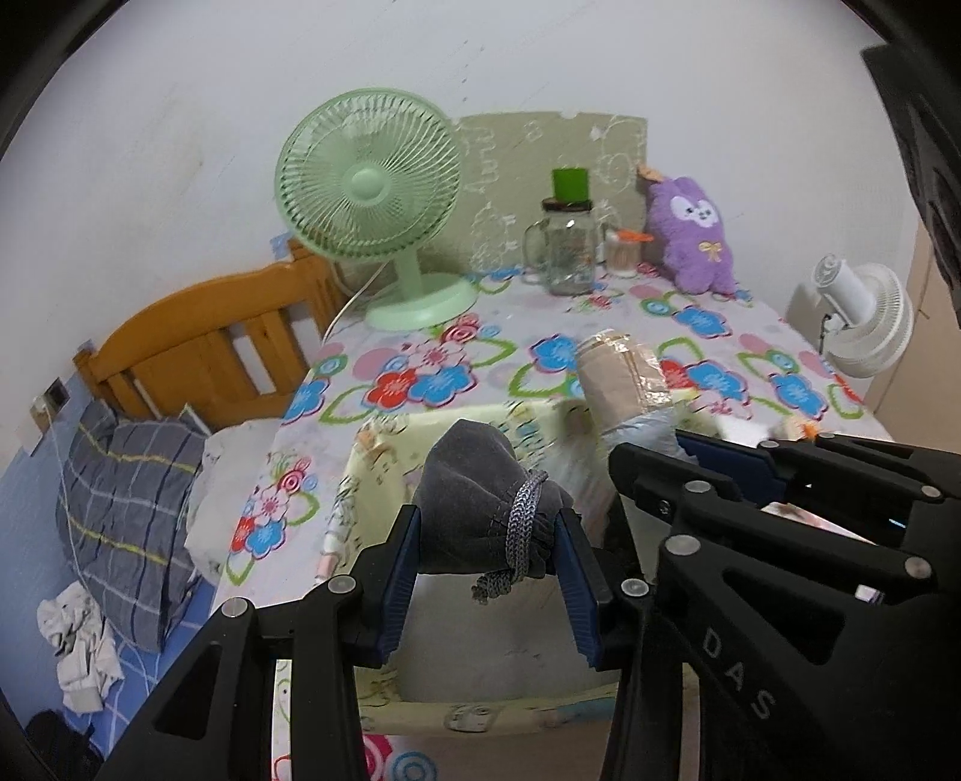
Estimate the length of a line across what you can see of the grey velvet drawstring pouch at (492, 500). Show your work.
Physical size ≈ 4.3 cm
Opposite edges: (456, 573), (515, 457)
Size in the image = sqrt((515 - 456)^2 + (573 - 457)^2) = 130 px
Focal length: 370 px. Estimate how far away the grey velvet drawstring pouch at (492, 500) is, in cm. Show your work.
Distance = focal length * physical size / size in the image = 370 * 4.3 / 130 = 12.2 cm
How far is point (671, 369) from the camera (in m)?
0.357
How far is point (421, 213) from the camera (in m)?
0.362
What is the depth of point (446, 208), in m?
0.374
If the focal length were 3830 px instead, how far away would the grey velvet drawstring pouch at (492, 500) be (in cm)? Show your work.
Distance = focal length * physical size / size in the image = 3830 * 4.3 / 130 = 126.7 cm
